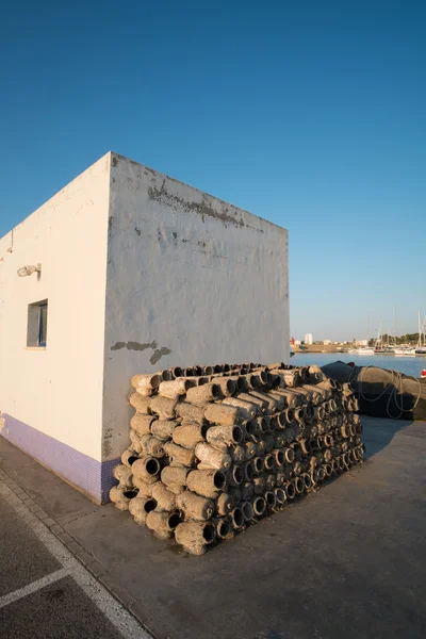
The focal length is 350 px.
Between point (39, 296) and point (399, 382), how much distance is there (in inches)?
451

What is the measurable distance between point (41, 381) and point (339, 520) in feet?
20.5

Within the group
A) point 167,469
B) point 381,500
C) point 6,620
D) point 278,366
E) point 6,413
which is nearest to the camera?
point 6,620

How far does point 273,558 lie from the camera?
13.6 ft

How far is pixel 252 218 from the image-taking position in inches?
359

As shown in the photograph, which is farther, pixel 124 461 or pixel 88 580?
pixel 124 461

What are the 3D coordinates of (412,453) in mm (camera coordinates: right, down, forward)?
(4633, 3101, 8234)

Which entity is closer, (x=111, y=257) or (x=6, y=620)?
(x=6, y=620)

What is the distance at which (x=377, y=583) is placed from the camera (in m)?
3.69

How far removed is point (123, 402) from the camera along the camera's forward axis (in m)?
5.85

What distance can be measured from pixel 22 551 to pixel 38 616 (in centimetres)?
131

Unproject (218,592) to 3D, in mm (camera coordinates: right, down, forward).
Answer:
(58, 2722, 3537)

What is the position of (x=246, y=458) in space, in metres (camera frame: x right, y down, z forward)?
(0.44, 1.82, 4.65)

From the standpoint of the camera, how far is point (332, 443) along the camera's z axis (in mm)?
6434

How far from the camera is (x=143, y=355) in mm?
6230

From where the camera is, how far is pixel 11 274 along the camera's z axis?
381 inches

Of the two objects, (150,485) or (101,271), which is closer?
(150,485)

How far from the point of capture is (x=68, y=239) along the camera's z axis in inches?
272

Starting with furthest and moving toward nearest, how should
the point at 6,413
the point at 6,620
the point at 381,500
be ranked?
the point at 6,413 > the point at 381,500 > the point at 6,620

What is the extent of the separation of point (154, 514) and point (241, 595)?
1514 millimetres

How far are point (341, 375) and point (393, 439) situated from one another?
14.8 ft

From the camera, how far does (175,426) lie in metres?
5.14

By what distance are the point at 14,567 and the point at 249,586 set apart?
2.68 meters
